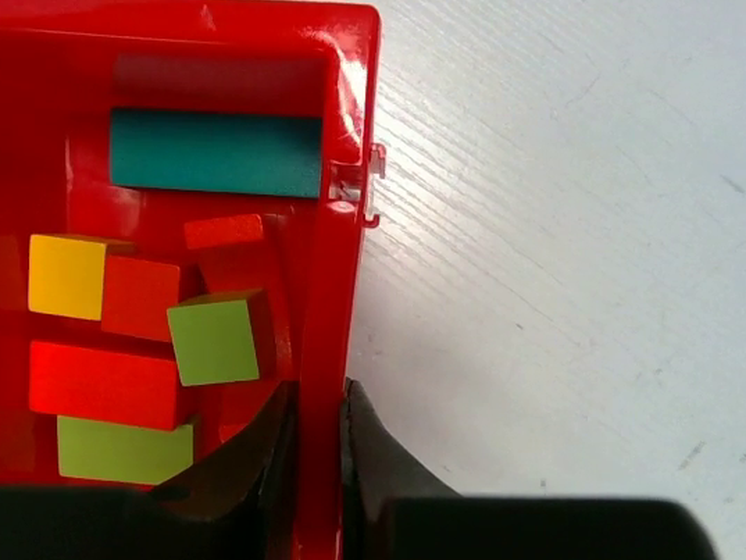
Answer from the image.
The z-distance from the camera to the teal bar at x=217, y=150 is 16 cm.
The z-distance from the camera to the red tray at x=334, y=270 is 12 cm.
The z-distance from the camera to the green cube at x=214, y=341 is 16 cm.
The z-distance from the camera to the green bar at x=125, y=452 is 19 cm.
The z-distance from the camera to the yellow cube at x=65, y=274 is 17 cm.
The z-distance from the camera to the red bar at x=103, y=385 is 18 cm.
